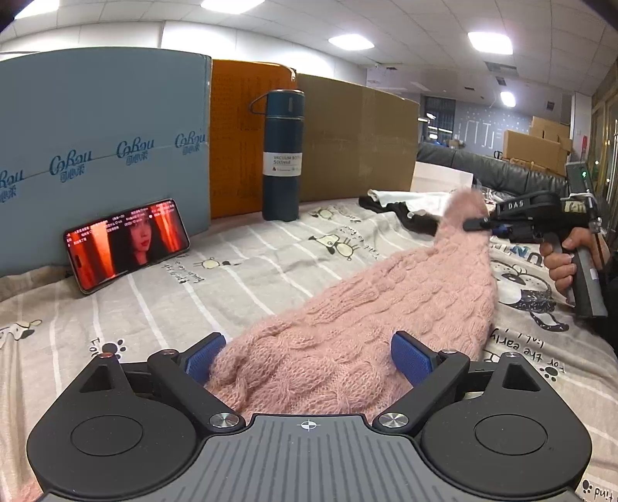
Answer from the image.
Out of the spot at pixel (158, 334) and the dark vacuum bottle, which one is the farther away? dark vacuum bottle
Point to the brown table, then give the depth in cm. Brown table not found
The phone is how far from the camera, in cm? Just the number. 29.1
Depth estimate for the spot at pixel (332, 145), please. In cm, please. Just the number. 59.9
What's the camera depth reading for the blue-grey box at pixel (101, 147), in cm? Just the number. 24.4
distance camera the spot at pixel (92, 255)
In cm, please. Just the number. 25.4
